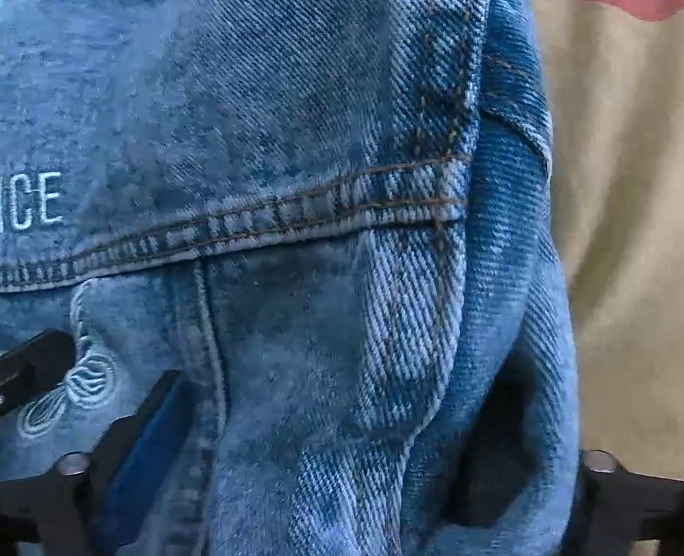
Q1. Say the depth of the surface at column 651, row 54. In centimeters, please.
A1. That's 8.6 centimeters.

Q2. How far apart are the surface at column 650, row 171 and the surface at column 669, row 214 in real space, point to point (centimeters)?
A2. Roughly 1.2 centimeters in a straight line.

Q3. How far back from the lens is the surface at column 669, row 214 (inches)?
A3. Somewhere near 3.2 inches.

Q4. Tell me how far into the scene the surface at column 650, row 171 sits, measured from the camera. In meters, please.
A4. Around 0.085 meters.

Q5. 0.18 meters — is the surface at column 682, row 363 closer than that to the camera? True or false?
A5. true

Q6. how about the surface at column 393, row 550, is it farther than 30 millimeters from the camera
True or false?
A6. true

